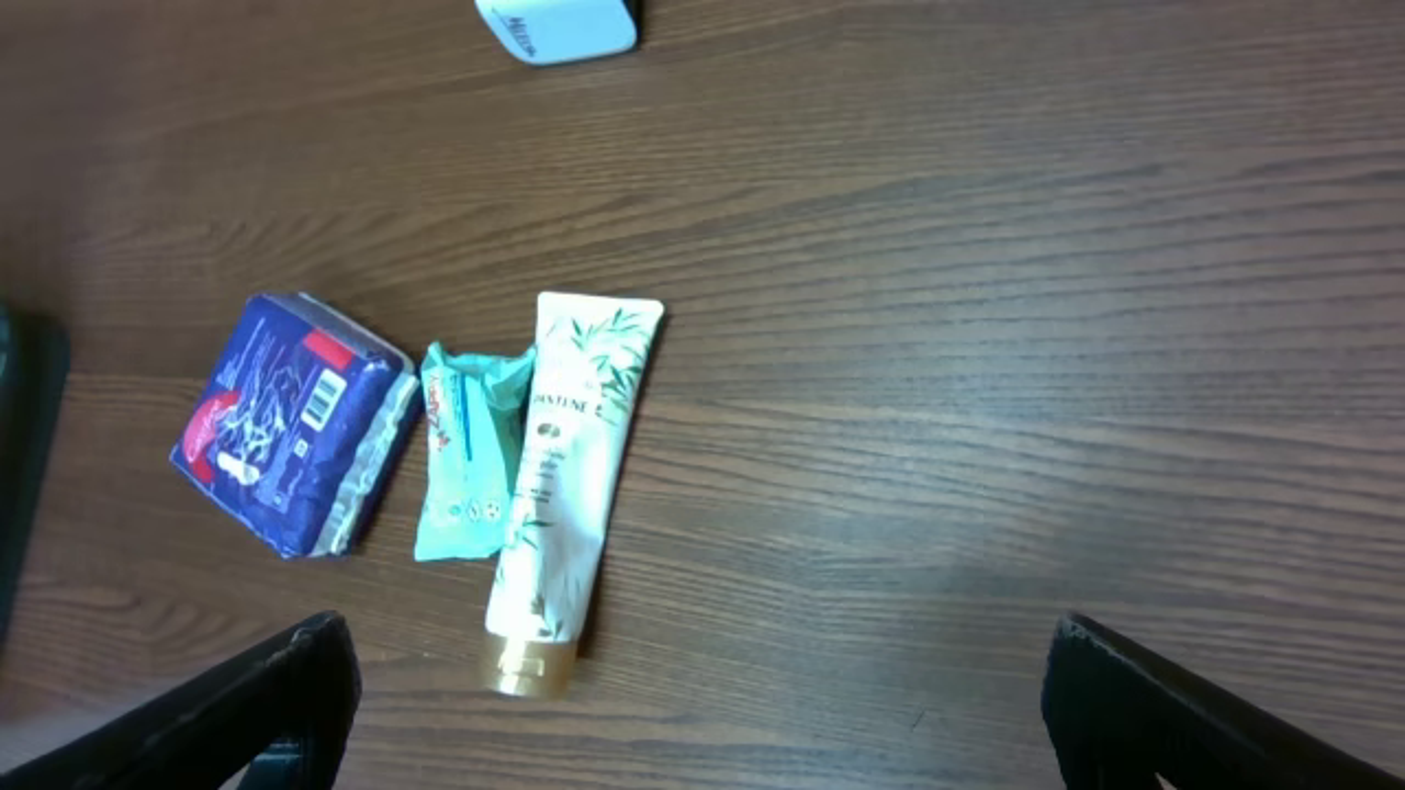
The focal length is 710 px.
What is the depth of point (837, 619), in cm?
34.9
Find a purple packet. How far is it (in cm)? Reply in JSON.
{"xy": [304, 409], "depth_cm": 40.9}
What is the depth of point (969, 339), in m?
0.346
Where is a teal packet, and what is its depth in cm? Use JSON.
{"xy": [475, 385], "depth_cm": 39.7}
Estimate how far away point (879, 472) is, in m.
0.352
